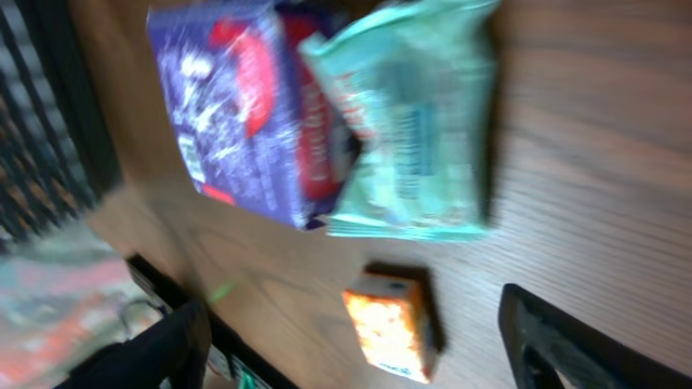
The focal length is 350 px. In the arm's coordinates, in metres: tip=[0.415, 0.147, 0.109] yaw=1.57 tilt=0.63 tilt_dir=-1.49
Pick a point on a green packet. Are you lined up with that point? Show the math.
Green packet: at (402, 68)
Where the gripper would land, going straight down: (466, 191)
Offset right in the picture ≈ -0.027 m
Offset up in the picture ≈ 0.055 m
Picture right, in the arm's axes = (cos(yaw), sin(yaw)) = (cos(1.57), sin(1.57)) = (0.001, 1.000)
Picture up, in the arm's axes = (-sin(yaw), cos(yaw)) = (-1.000, 0.001)
Move = offset right * picture right + offset up * picture up = -0.027 * (0.001, 1.000) + 0.055 * (-1.000, 0.001) = (-0.055, -0.027) m
Goal = tip + move = (0.415, 0.147) + (-0.055, -0.027) = (0.360, 0.120) m
Length of the move = sqrt((-0.055)^2 + (-0.027)^2) = 0.061 m
Lined up (within 0.02 m)? 0.061 >= 0.02, so no
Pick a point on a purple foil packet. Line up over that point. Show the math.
Purple foil packet: at (263, 134)
Where the gripper would land, going straight down: (466, 191)
Offset right in the picture ≈ -0.097 m
Offset up in the picture ≈ 0.018 m
Picture right, in the arm's axes = (cos(yaw), sin(yaw)) = (cos(1.57), sin(1.57)) = (0.001, 1.000)
Picture up, in the arm's axes = (-sin(yaw), cos(yaw)) = (-1.000, 0.001)
Move = offset right * picture right + offset up * picture up = -0.097 * (0.001, 1.000) + 0.018 * (-1.000, 0.001) = (-0.018, -0.097) m
Goal = tip + move = (0.415, 0.147) + (-0.018, -0.097) = (0.397, 0.050) m
Length of the move = sqrt((-0.018)^2 + (-0.097)^2) = 0.099 m
Lined up before the move (within 0.02 m)? 0.099 >= 0.02, so no
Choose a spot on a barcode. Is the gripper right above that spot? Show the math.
Barcode: at (186, 142)
Where the gripper would land, going straight down: (466, 191)
Offset right in the picture ≈ -0.174 m
Offset up in the picture ≈ -0.002 m
Picture right, in the arm's axes = (cos(yaw), sin(yaw)) = (cos(1.57), sin(1.57)) = (0.001, 1.000)
Picture up, in the arm's axes = (-sin(yaw), cos(yaw)) = (-1.000, 0.001)
Move = offset right * picture right + offset up * picture up = -0.174 * (0.001, 1.000) + (-0.002) * (-1.000, 0.001) = (0.002, -0.174) m
Goal = tip + move = (0.415, 0.147) + (0.002, -0.174) = (0.417, -0.027) m
Length of the move = sqrt(0.002^2 + (-0.174)^2) = 0.174 m
Lined up (within 0.02 m)? 0.174 >= 0.02, so no
